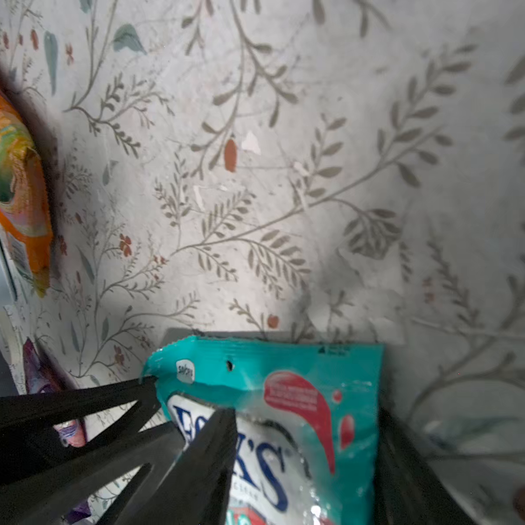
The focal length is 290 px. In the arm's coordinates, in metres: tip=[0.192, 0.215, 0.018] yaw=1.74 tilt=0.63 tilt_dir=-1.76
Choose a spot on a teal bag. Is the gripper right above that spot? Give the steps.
Teal bag: pixel (300, 392)
Where the gripper would land: (306, 425)
Offset right in the picture: about -0.002 m
Offset up in the picture: about 0.011 m
Picture right, in the arm's axes = (cos(yaw), sin(yaw)) = (cos(1.74), sin(1.74)) = (-0.168, 0.986)
Picture up, in the arm's axes = (-sin(yaw), cos(yaw)) = (-0.986, -0.168)
Move = offset right * picture right + offset up * picture up = -0.002 * (-0.168, 0.986) + 0.011 * (-0.986, -0.168) = (-0.011, -0.004) m
Target = tip + move = (0.192, 0.215) + (-0.011, -0.004) = (0.181, 0.211) m
Length of the move = sqrt((-0.011)^2 + (-0.004)^2) = 0.012 m
Lined up (within 0.02 m)? 0.012 < 0.02, so yes
